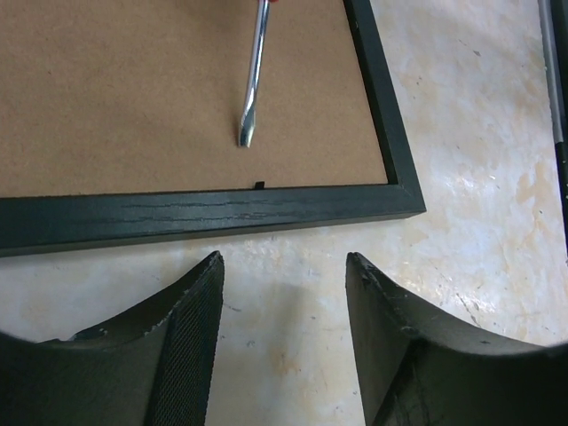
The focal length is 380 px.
measured depth of the surface at <271, 204>: 162 mm.
camera range to the surface at <551, 291>: 248 mm.
distance to the surface at <316, 52> minus distance to the surface at <75, 170>: 69 mm.
